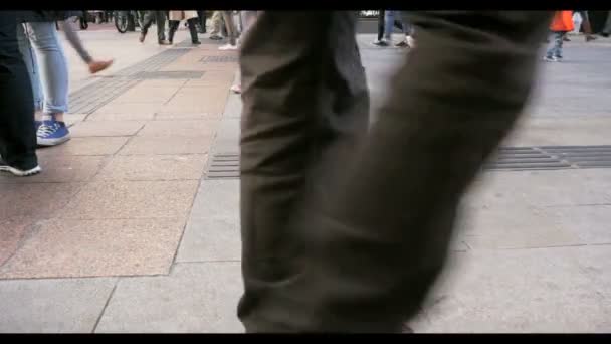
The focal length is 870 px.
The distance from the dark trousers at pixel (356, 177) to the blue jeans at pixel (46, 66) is 2.91 m.
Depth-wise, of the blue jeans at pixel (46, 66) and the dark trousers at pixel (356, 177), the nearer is the dark trousers.
